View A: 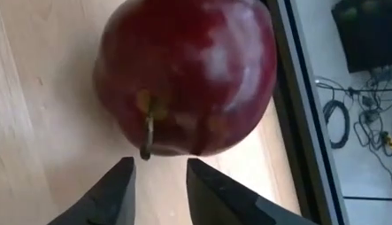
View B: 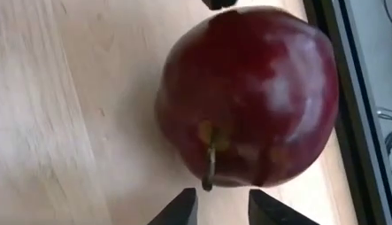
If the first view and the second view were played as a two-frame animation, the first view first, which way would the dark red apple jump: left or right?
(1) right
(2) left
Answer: 1
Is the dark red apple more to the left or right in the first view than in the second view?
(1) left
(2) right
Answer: 1
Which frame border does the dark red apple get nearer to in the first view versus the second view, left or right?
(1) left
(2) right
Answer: 1
